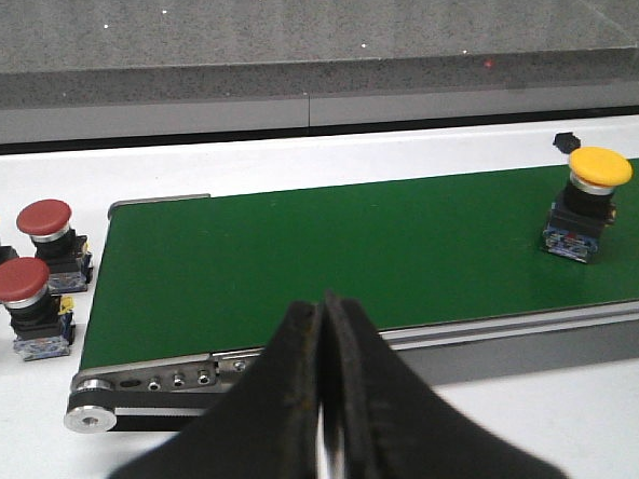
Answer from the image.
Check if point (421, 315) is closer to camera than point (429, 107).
Yes.

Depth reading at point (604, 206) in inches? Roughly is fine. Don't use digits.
Fourteen inches.

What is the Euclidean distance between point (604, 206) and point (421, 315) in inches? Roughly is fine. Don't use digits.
Six inches.

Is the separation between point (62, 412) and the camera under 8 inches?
No.

